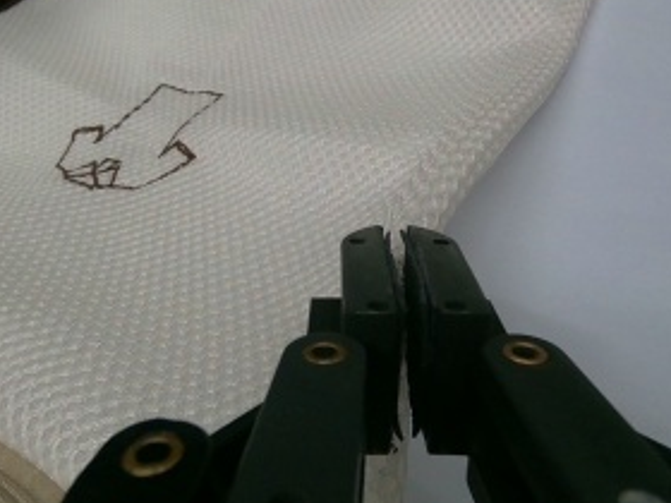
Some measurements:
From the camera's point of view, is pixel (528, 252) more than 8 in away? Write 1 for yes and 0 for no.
0
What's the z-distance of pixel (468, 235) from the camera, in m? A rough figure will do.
Estimated at 0.17 m.
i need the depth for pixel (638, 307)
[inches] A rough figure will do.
About 6 in from the camera.
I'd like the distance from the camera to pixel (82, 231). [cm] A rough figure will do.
Maybe 19 cm.
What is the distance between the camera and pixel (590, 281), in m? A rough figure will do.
I'd estimate 0.15 m.
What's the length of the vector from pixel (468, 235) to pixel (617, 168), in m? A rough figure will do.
Estimated: 0.05 m.
